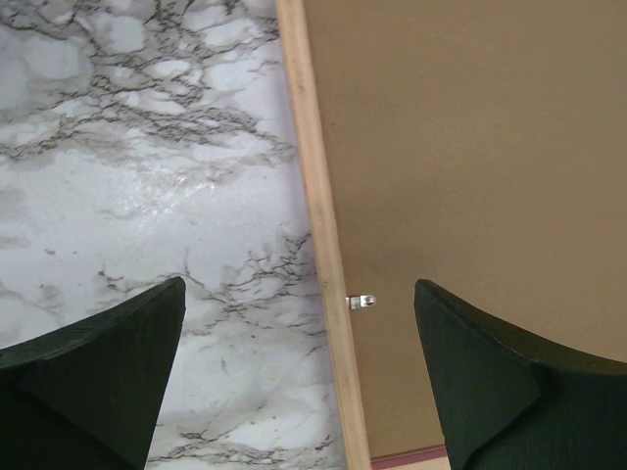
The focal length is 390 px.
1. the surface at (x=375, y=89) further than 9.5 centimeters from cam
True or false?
True
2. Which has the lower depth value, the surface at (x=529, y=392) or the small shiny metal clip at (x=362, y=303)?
It looks like the surface at (x=529, y=392) is nearer.
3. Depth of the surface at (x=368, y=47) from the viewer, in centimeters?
Depth: 22.9 centimeters.
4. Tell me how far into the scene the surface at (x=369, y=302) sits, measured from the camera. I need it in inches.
Maybe 9.6 inches.
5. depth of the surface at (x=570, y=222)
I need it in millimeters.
247 millimeters from the camera.
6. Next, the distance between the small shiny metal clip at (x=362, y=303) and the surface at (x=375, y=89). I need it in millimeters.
I get 131 millimeters.
